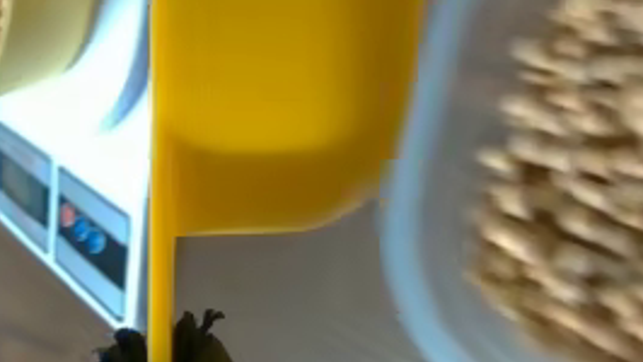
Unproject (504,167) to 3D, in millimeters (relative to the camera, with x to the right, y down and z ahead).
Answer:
(39, -3, 190)

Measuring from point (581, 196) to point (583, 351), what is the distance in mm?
32

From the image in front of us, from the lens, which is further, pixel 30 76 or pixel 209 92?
pixel 30 76

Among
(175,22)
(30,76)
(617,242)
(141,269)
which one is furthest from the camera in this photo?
(141,269)

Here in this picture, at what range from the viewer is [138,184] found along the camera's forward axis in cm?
33.2

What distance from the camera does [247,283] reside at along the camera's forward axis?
32.2cm

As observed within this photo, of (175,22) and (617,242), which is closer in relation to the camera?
(175,22)

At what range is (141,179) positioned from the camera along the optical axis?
12.99 inches

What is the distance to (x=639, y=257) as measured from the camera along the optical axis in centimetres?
17.6

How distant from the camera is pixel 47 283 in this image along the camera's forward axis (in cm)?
42.9

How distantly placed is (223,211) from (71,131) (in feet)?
0.94

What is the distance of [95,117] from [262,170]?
0.835 ft

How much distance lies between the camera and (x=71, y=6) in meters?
0.30

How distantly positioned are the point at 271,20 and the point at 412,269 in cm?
10.2

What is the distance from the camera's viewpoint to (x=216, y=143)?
92mm

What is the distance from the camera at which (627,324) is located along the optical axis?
0.18m

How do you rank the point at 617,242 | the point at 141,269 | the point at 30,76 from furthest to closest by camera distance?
1. the point at 141,269
2. the point at 30,76
3. the point at 617,242

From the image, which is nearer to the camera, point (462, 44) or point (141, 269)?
point (462, 44)

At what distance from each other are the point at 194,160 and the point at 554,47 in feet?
0.37

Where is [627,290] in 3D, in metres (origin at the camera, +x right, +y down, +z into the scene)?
(0.059, 0.021, 0.176)

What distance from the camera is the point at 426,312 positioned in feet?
0.59

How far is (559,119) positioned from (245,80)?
0.11 m

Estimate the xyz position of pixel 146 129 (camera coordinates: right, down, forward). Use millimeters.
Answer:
(-74, -22, 323)
